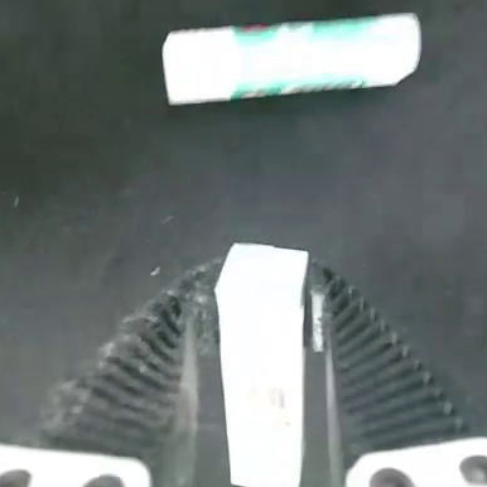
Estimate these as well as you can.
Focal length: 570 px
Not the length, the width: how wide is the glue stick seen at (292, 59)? 2.5 centimeters
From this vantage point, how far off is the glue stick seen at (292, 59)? 20.1 centimeters
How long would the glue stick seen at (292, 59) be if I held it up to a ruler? 9.5 centimeters
